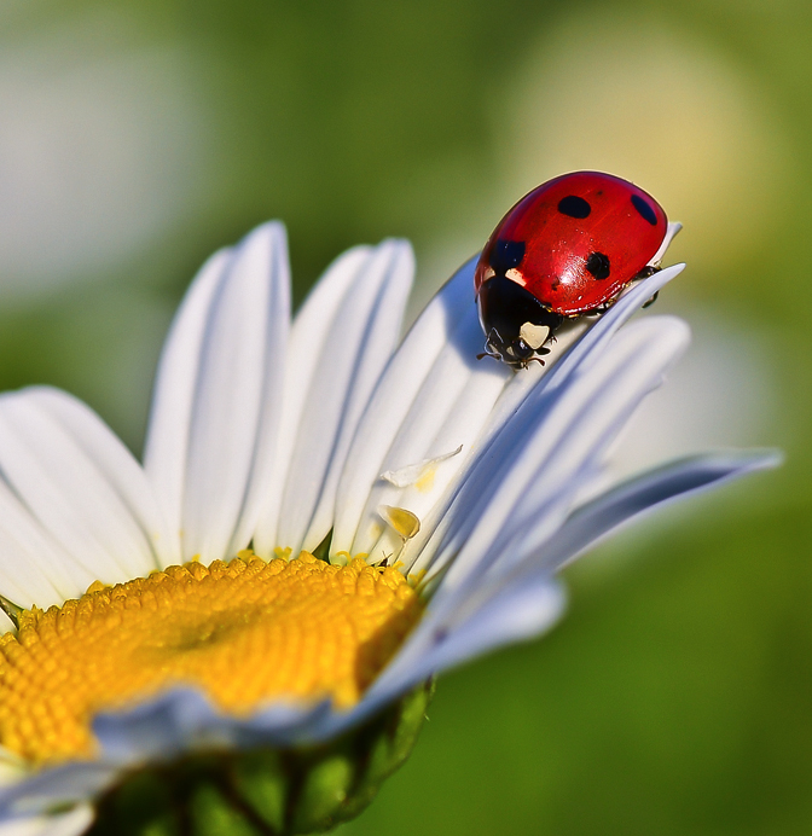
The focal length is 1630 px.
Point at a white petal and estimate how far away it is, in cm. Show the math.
Location: (221, 395)
Endpoints: (195, 555), (255, 231)
Apparent span = sqrt((255 - 195)^2 + (555 - 231)^2) = 330 px
True span: about 1.1 cm
Depth = focal length * true span / apparent span = 1630 * 1.1 / 330 = 5.4 cm
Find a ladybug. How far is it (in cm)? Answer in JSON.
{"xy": [563, 259], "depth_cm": 5.1}
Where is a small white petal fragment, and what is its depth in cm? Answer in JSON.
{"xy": [418, 471], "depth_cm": 5.1}
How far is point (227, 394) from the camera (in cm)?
5.6
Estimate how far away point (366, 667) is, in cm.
4.3
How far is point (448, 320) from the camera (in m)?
0.05
